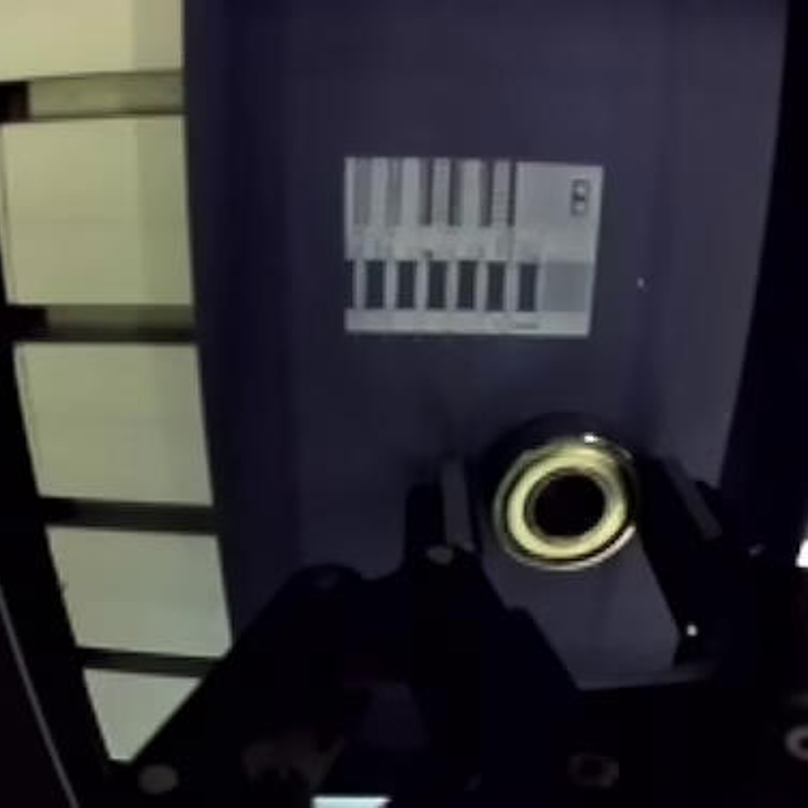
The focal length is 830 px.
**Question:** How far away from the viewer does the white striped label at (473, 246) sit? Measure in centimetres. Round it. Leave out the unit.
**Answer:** 16

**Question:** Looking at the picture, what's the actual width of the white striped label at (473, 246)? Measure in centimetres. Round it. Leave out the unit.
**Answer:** 5

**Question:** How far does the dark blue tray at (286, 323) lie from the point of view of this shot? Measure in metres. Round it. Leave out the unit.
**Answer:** 0.16

